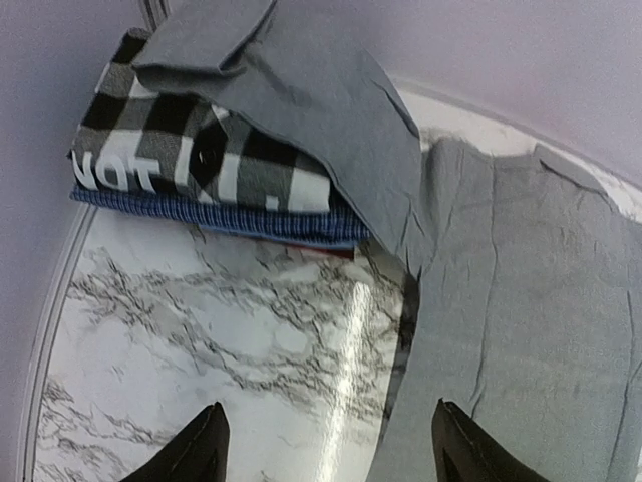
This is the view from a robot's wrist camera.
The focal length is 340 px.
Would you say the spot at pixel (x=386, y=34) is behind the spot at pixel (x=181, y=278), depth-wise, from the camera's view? Yes.
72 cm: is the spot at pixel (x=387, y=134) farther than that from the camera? No.
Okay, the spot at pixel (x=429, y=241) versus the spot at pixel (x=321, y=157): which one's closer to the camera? That would be the spot at pixel (x=321, y=157).
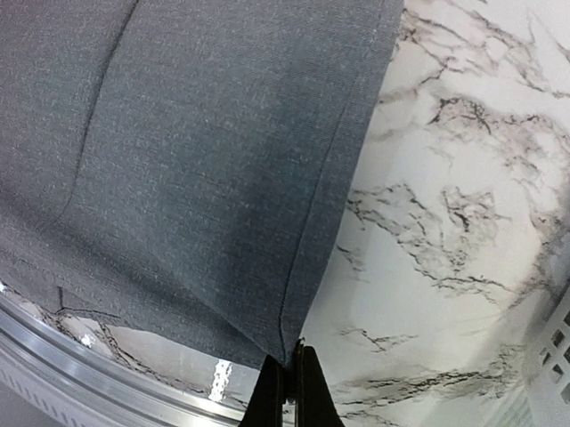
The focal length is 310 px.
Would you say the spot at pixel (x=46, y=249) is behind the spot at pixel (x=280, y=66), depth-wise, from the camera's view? Yes.
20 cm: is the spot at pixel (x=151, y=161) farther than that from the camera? No.
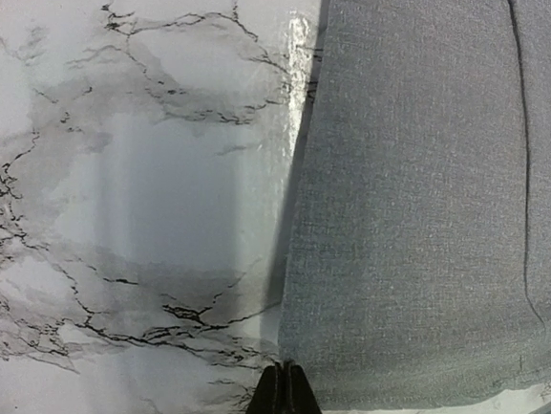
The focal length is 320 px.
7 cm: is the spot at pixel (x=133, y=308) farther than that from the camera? Yes.
